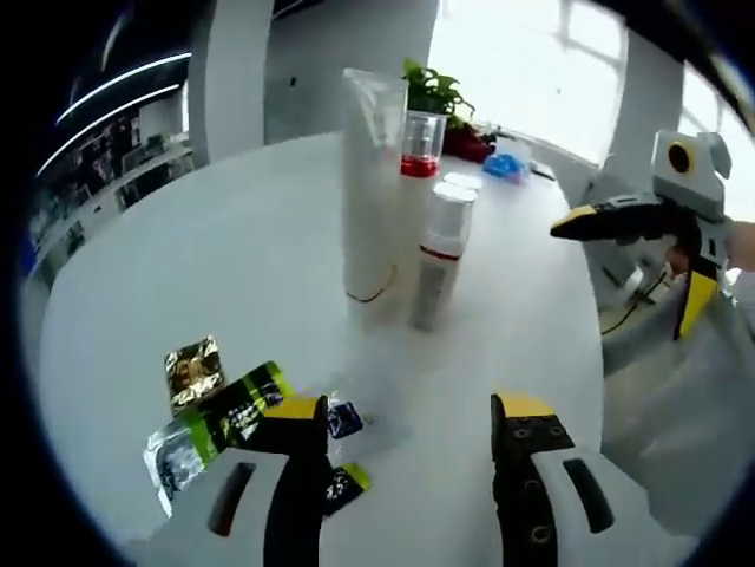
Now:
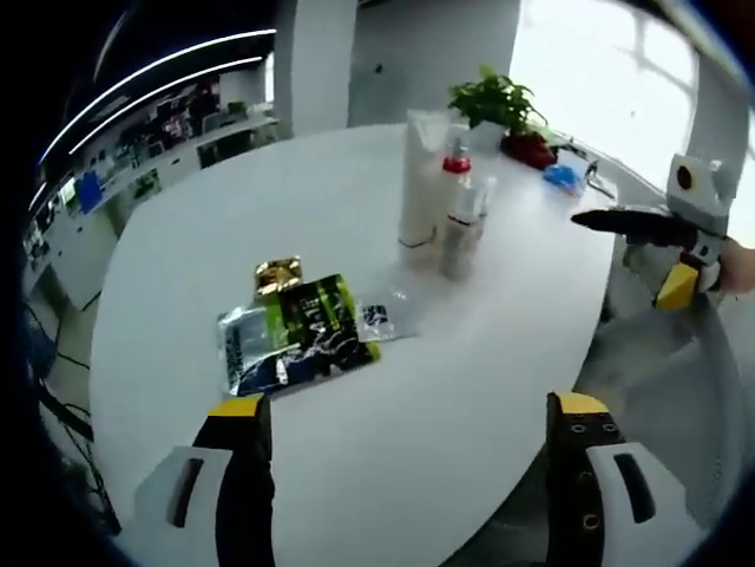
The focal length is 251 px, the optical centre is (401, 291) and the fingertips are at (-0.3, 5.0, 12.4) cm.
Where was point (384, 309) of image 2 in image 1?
[352, 407]
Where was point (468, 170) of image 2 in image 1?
[435, 172]
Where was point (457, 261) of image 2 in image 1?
[436, 311]
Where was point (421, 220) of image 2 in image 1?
[377, 260]
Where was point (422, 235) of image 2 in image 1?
[380, 281]
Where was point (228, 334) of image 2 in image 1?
[159, 472]
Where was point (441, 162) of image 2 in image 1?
[399, 165]
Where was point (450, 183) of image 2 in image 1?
[417, 197]
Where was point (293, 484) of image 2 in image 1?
out of view
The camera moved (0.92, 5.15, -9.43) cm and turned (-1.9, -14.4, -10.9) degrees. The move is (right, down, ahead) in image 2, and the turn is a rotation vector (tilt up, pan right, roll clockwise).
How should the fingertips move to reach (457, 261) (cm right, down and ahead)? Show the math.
Match in image 1: (436, 311)
Lens distortion: small
Without the rotation = (436, 311) rotated by (1.9, 14.4, 10.9) degrees = (499, 317)
Shift in y = 317 - 261 = 56 px
Pixels from centre = 317 - 291 = 26 px
Depth = (focal length × move down - pixels from centre × move ahead) / shift = (251 × 5.15 - 26 × (-9.43)) / 56 = (1292.65 - (-245.18)) / 56 = 1537.83 / 56 = 27.5 cm
Right of the camera ≈ 6.3 cm
Down from the camera ≈ -3.3 cm
From the fingertips = (right, down, depth) - fingertips = (6.3, -3.3, 27.5) - (-0.3, 5.0, 12.4) = (6.6, -8.3, 15.1) cm
Is that point where the fingertips would close? no
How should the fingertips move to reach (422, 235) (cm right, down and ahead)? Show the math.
Match in image 1: (380, 281)
Lens distortion: small
Without the rotation = (380, 281) rotated by (1.9, 14.4, 10.9) degrees = (446, 275)
Shift in y = 275 - 235 = 40 px
Pixels from centre = 275 - 291 = -16 px
Depth = (focal length × move down - pixels from centre × move ahead) / shift = (251 × 5.15 - (-16) × (-9.43)) / 40 = (1292.65 - 150.88) / 40 = 1141.77 / 40 = 28.5 cm
Right of the camera = (x - centre x) × depth / focal length = (422 - 401) × 28.5 / 251 = 2.4 cm
Down from the camera = (y - centre y) × depth / focal length = (235 - 291) × 28.5 / 251 = -6.4 cm
From the fingertips = (right, down, depth) - fingertips = (2.4, -6.4, 28.5) - (-0.3, 5.0, 12.4) = (2.7, -11.4, 16.1) cm
Is that point where the fingertips would close? no
